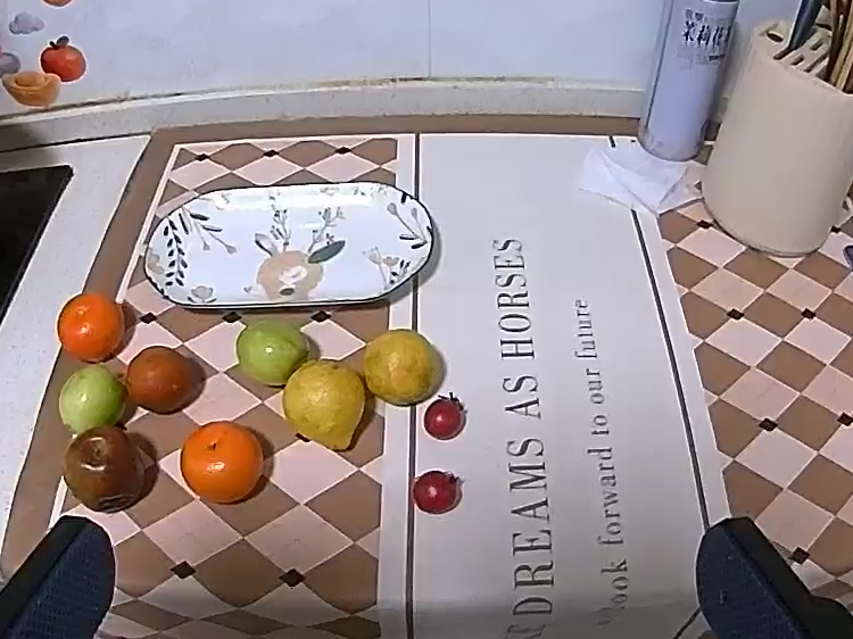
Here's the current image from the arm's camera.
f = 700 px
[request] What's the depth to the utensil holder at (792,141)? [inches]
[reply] 21.9 in
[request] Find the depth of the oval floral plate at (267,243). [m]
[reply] 0.676 m
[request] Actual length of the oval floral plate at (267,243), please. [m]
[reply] 0.278 m
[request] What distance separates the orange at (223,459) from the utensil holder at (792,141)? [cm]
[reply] 55.5 cm
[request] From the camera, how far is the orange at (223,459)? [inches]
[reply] 19.3 in
